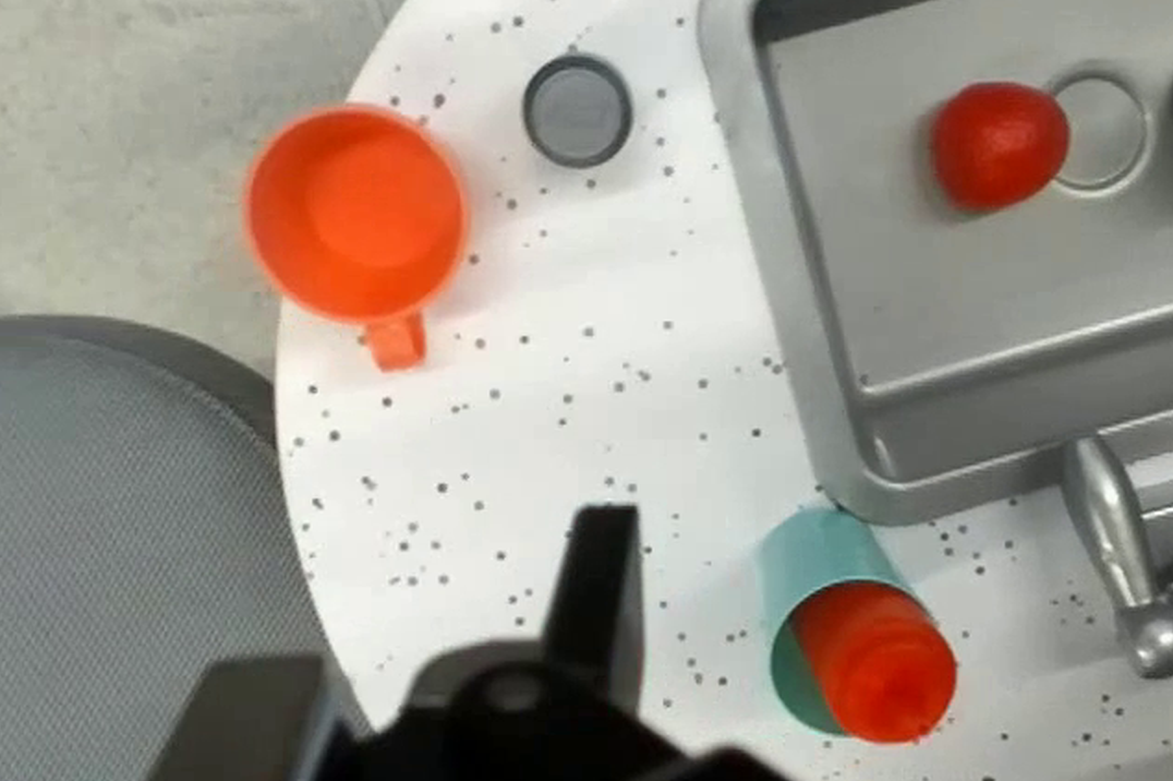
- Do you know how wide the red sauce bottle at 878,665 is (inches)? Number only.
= 1.4
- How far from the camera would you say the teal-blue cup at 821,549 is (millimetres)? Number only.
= 396
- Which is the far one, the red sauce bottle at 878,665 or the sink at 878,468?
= sink
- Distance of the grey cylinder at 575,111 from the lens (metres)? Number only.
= 0.337
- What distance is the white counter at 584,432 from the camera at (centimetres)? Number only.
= 41.4
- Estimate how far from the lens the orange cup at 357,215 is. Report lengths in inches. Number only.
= 15.2
